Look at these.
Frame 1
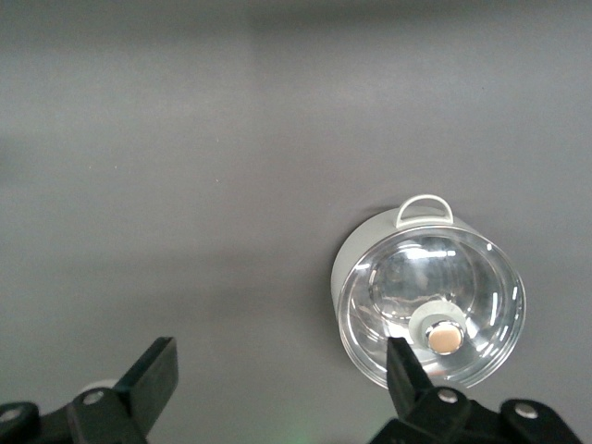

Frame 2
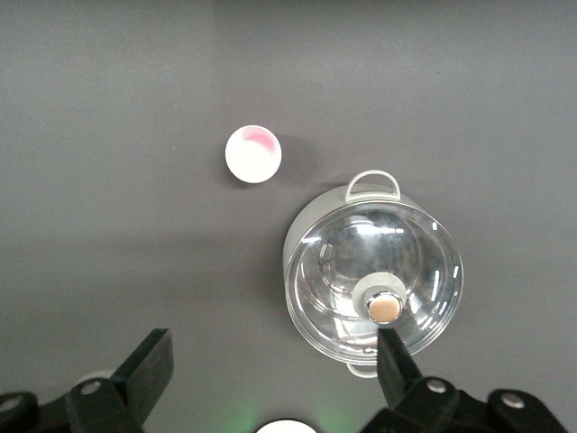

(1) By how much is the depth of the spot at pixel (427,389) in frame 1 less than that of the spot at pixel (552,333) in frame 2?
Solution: 20.6 inches
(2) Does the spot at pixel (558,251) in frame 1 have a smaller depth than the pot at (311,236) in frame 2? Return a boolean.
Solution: false
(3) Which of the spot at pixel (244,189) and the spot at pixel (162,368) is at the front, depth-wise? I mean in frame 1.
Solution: the spot at pixel (162,368)
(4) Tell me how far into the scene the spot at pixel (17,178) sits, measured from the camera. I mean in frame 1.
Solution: about 22.6 inches
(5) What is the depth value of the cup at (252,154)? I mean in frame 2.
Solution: about 20.0 inches
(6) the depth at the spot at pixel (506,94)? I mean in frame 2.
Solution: about 20.9 inches
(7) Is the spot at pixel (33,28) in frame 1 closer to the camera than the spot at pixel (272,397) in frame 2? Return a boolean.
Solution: true
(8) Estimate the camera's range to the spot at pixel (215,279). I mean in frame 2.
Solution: about 23.6 inches
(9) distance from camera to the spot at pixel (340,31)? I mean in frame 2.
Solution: about 20.0 inches
